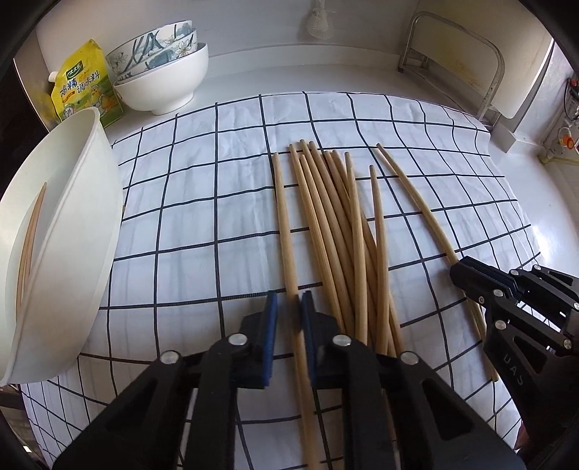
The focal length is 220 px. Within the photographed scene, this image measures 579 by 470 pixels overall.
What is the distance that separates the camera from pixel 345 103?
195mm

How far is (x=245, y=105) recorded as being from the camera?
0.195 metres

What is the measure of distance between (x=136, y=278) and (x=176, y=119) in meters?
0.173

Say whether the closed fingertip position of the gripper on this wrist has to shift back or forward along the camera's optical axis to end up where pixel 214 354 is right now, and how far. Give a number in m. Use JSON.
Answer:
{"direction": "back", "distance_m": 0.063}

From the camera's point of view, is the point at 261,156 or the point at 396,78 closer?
the point at 261,156

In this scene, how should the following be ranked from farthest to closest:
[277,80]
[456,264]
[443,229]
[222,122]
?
[277,80] → [222,122] → [443,229] → [456,264]

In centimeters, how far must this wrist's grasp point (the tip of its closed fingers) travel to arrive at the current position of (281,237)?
4.1

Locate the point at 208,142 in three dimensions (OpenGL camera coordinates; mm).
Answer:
(-76, 95, -186)

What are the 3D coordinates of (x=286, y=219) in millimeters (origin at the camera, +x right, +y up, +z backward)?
(-2, 16, -151)

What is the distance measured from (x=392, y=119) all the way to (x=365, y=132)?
0.143 feet

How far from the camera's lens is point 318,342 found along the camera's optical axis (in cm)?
7.8

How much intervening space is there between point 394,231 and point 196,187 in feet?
0.521

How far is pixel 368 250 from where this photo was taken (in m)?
0.140

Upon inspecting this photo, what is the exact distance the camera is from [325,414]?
0.322 ft

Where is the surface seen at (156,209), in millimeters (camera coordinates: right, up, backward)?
(-110, 28, -158)

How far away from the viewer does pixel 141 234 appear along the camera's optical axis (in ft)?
0.487

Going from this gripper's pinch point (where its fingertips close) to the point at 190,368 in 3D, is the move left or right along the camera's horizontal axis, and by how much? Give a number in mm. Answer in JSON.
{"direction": "left", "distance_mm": 35}

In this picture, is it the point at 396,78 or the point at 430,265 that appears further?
the point at 396,78

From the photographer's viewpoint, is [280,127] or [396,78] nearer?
[280,127]

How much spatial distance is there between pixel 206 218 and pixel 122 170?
135 mm

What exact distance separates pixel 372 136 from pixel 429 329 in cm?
18.5

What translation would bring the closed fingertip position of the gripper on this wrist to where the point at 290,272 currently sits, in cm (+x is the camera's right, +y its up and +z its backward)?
(0.1, 1.7, -0.4)

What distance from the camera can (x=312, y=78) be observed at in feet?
0.883

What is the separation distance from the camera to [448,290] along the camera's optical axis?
0.130 m

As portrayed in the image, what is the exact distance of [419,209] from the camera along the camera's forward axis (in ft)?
0.524

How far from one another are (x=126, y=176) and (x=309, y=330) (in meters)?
0.224

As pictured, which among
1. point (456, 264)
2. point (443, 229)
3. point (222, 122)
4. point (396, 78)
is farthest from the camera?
point (396, 78)
